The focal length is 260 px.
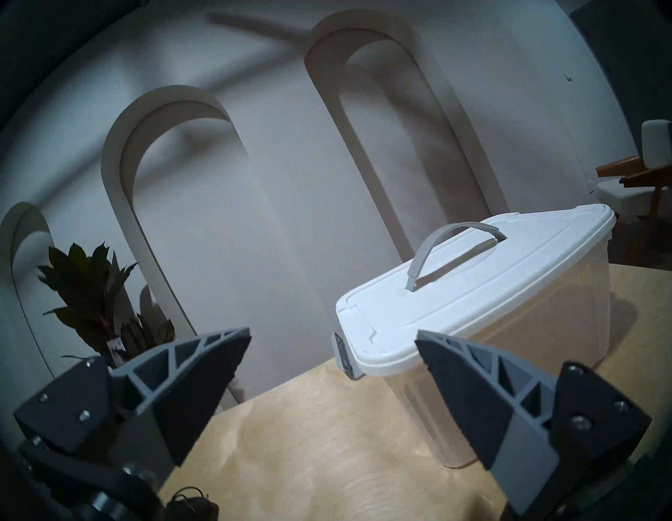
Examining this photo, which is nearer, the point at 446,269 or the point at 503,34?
the point at 446,269

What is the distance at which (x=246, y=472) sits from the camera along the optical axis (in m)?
0.340

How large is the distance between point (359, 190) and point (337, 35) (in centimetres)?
114.6

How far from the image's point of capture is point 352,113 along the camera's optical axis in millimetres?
1554

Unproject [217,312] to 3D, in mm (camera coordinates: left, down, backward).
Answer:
(691, 315, -1501)

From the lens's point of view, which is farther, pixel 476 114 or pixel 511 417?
pixel 476 114

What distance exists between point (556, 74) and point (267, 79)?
261.3cm

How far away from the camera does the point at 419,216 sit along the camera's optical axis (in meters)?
1.631

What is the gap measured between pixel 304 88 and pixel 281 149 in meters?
0.368

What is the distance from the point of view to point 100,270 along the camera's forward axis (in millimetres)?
1017

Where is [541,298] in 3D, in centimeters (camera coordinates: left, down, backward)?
(-17.8, 3.3, -19.5)

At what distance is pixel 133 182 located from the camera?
140.7cm

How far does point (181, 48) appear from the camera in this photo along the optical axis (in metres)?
1.226

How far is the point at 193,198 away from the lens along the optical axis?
4.768 feet

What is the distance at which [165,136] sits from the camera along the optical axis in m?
1.416

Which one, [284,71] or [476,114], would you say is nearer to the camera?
[284,71]

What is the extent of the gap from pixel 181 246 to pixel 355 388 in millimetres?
1425

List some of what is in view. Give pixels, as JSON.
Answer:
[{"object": "grey side latch", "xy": [344, 355]}]
